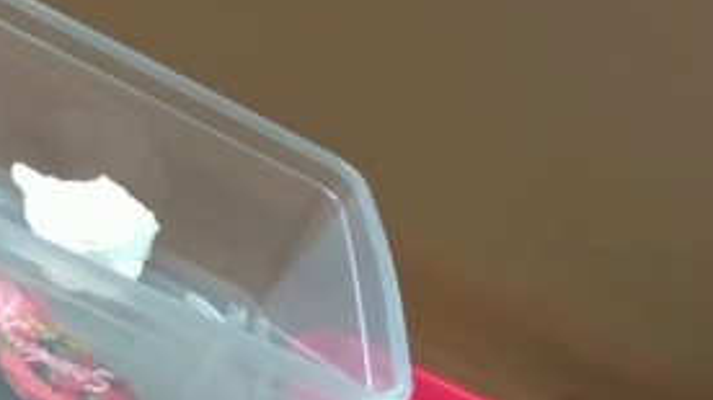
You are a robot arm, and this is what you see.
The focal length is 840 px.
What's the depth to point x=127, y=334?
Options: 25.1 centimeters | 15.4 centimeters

25.1 centimeters

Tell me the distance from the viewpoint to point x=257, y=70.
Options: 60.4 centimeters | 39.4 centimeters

60.4 centimeters

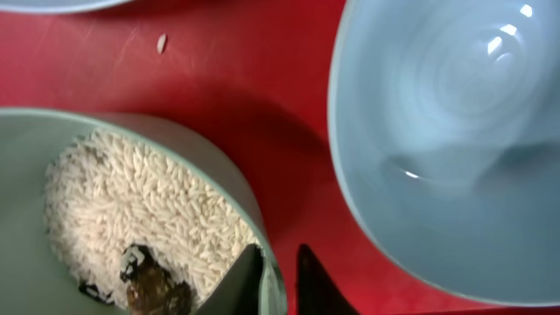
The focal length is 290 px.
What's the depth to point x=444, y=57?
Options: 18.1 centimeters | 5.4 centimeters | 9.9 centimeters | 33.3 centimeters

9.9 centimeters

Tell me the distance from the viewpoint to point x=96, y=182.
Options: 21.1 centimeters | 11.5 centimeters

11.5 centimeters

